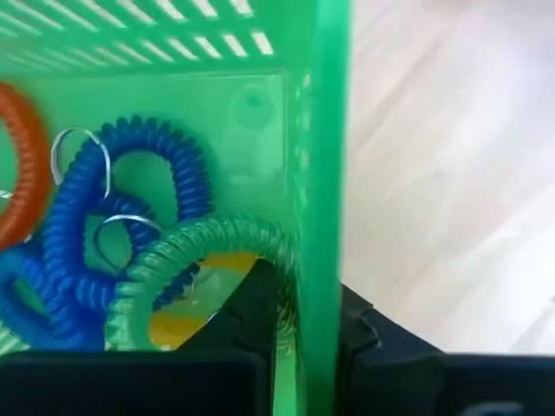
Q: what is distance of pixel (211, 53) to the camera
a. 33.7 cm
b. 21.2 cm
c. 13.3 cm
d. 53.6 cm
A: c. 13.3 cm
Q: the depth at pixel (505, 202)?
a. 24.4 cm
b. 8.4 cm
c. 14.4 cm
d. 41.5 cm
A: c. 14.4 cm
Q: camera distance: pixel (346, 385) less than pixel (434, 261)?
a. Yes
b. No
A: a. Yes
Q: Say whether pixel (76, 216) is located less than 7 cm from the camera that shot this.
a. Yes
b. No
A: b. No
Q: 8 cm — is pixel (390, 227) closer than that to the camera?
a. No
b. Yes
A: a. No
